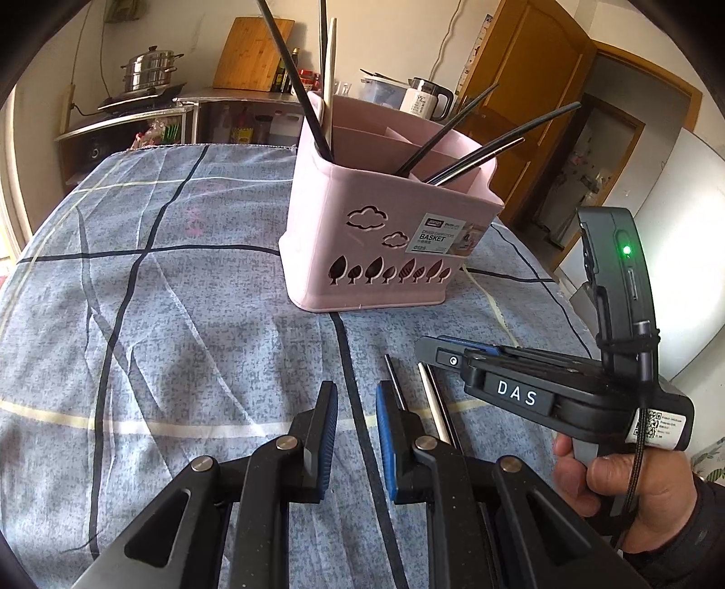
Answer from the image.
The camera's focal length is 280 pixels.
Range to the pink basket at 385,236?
Approximately 17.5 centimeters.
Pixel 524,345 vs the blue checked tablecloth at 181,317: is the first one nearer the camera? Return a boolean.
False
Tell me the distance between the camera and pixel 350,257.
Approximately 18.2 centimeters.
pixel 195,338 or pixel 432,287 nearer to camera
Pixel 195,338.
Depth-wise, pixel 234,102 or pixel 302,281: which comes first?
Pixel 302,281.
